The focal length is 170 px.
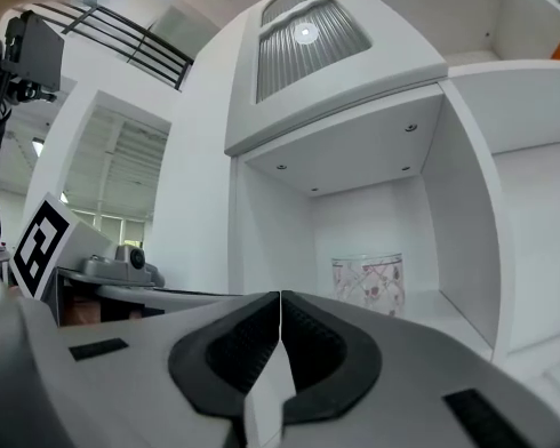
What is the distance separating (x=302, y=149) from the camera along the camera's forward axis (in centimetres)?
21.4

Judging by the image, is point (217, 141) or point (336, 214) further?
point (217, 141)

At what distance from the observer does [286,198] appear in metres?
0.33

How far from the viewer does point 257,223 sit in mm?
253

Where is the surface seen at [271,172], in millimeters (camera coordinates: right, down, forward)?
(-14, -85, 275)

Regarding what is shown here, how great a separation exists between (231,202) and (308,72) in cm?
21.2

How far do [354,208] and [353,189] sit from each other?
46 mm

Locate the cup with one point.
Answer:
[368,285]

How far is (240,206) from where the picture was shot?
9.16 inches

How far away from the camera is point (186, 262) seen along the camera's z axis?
81.7 centimetres

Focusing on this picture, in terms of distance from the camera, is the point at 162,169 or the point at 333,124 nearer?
the point at 333,124

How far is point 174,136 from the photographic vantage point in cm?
128.7

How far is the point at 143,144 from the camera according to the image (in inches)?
72.99

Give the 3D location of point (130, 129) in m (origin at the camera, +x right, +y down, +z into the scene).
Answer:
(-1.847, -1.116, 1.536)

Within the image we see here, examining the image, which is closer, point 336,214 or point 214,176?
point 336,214

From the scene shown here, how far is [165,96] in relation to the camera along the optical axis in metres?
1.35

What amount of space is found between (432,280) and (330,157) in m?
0.31

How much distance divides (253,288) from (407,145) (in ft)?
0.96
